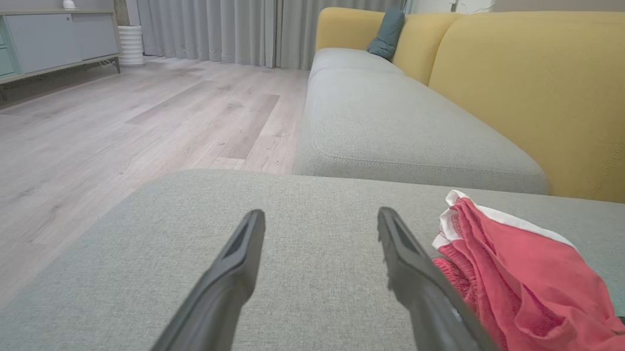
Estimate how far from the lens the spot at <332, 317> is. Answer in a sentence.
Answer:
The spot at <332, 317> sits about 21.3 cm away.
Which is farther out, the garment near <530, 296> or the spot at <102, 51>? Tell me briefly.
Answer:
The spot at <102, 51>.
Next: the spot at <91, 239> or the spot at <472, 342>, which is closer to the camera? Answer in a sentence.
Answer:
The closer one is the spot at <472, 342>.
